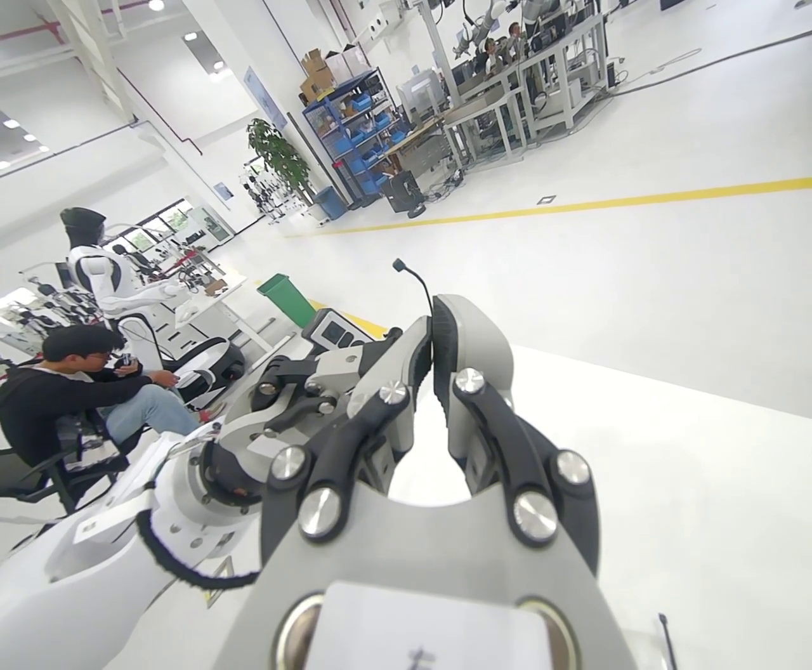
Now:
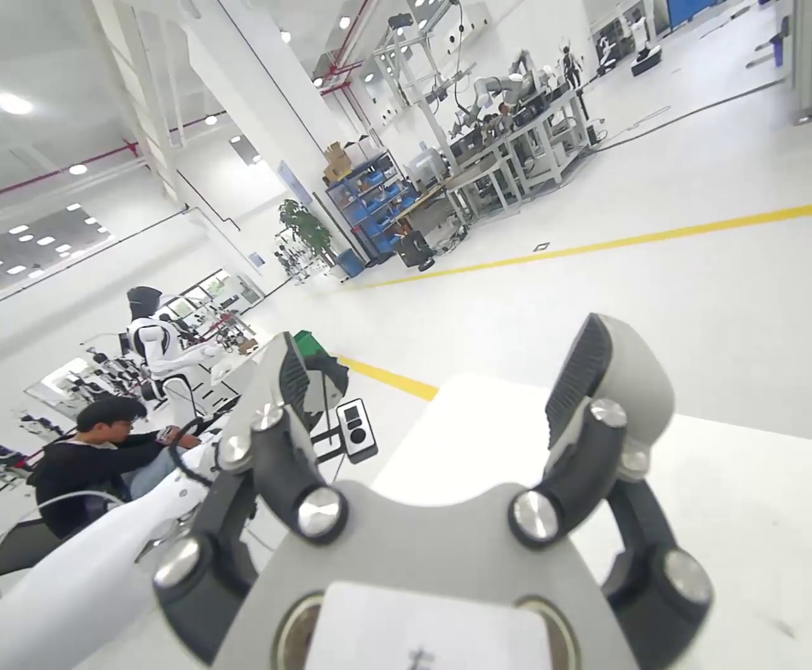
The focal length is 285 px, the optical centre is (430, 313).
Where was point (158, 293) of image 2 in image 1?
[102, 218]
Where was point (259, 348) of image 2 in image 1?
[229, 289]
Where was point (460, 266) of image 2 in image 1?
[455, 215]
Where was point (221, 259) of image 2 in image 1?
[183, 188]
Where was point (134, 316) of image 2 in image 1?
[73, 243]
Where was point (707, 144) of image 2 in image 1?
[738, 96]
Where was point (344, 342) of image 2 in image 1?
[324, 290]
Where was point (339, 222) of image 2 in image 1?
[318, 153]
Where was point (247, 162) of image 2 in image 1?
[207, 70]
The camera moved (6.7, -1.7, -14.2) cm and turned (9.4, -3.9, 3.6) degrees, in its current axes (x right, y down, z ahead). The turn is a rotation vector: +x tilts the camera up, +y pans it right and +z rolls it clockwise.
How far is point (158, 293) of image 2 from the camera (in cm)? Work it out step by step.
Same point in image 1: (102, 218)
Lens distortion: small
Corrected for the turn = (102, 218) rotated by (-9.4, 3.9, -3.6) degrees = (150, 290)
Shift in x = 150 - 158 = -8 px, too small to triangulate
Depth ≈ 226.6 cm
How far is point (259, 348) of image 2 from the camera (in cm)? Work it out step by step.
Same point in image 1: (229, 289)
Lens distortion: small
Corrected for the turn = (229, 289) rotated by (-9.4, 3.9, -3.6) degrees = (257, 347)
Shift in x = 257 - 259 = -2 px, too small to triangulate
Depth ≈ 245.9 cm
